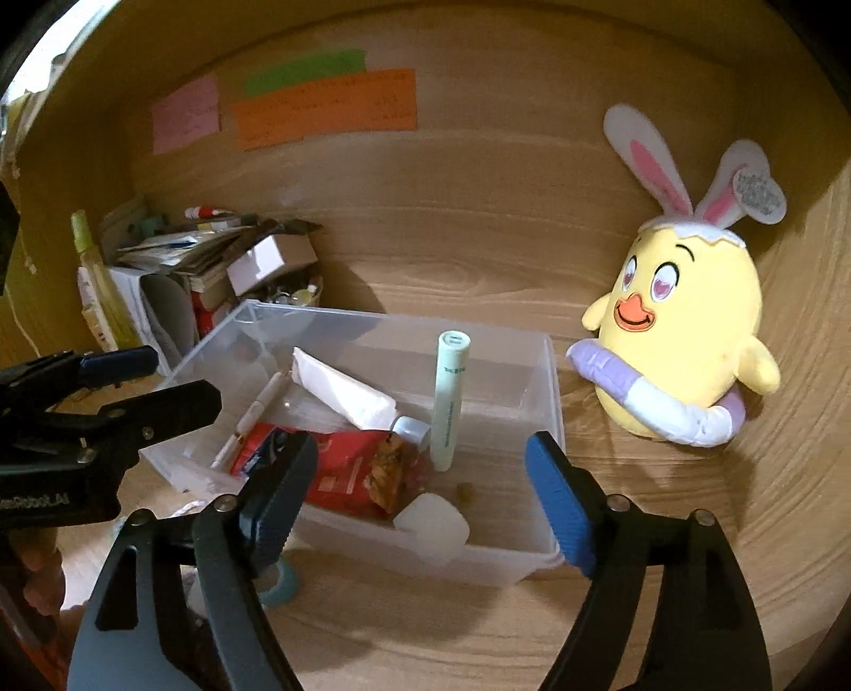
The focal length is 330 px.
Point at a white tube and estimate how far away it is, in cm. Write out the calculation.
Location: (346, 396)
Opposite edges: (332, 409), (350, 376)
Size in pixels = sqrt((350 - 332)**2 + (409 - 376)**2) = 38 px
Real size ~ 3.1 cm
Depth = focal length * real size / size in pixels = 330 * 3.1 / 38 = 26.9 cm
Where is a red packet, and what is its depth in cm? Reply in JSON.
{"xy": [346, 473], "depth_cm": 18.9}
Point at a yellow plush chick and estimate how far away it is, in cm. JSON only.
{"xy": [686, 330], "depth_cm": 15.8}
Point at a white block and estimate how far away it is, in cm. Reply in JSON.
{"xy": [436, 519], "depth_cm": 15.5}
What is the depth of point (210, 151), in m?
0.286
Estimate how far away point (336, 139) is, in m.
0.267
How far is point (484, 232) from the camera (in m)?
0.296
